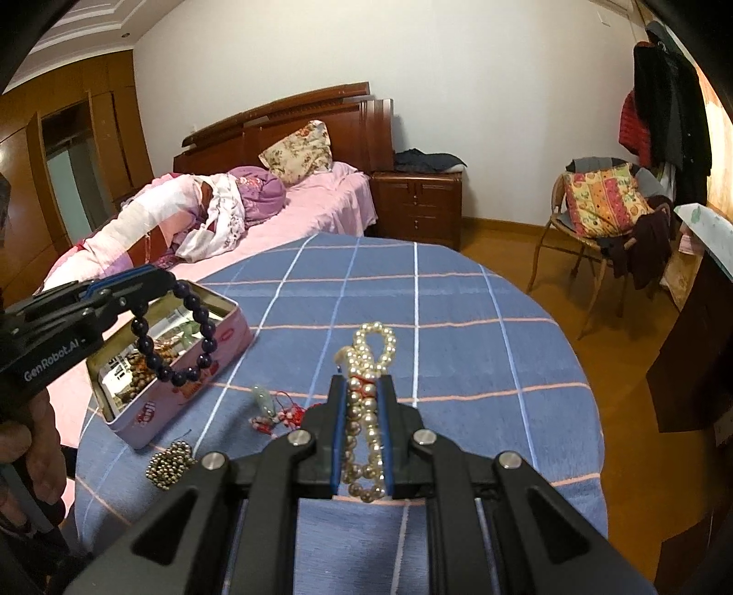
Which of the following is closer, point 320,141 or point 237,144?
point 320,141

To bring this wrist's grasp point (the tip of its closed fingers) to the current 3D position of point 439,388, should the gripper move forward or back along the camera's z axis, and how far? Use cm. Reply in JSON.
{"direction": "forward", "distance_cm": 9.8}

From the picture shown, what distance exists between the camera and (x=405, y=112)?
4.847 ft

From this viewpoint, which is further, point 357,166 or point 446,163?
point 357,166

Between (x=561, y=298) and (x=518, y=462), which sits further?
(x=561, y=298)

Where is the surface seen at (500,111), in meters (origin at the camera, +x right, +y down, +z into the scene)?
(0.910, -1.285, 1.276)

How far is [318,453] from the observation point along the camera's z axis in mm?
74

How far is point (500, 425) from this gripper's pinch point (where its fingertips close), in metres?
0.132

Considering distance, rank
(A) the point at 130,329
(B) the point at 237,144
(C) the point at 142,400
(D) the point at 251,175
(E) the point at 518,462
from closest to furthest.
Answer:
(E) the point at 518,462 → (C) the point at 142,400 → (A) the point at 130,329 → (D) the point at 251,175 → (B) the point at 237,144

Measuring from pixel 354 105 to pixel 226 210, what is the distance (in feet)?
3.643

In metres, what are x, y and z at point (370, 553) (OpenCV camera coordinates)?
(0.008, 0.152, 0.129)

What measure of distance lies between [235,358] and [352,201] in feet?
3.912

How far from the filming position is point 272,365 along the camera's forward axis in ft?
0.900

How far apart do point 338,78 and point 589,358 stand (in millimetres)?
2159

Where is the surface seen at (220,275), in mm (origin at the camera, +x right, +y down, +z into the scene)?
(-229, -63, 426)

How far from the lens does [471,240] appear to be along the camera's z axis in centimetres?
168.9

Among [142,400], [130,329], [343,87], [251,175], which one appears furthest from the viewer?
[343,87]

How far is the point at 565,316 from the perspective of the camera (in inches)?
41.90

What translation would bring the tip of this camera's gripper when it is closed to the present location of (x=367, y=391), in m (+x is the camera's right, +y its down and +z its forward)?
(0.003, -0.003, -0.012)

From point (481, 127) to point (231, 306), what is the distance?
6.130ft

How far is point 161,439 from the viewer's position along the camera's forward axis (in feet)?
0.675

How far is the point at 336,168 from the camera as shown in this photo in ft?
4.885

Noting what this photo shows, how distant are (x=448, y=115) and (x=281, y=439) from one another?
196.6 centimetres

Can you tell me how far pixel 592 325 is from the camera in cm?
98.1

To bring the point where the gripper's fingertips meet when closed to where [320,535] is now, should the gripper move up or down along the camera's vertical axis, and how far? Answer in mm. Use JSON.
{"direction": "down", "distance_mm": 111}

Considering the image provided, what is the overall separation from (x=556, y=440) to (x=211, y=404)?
30.5cm

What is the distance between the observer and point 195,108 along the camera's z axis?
1705 millimetres
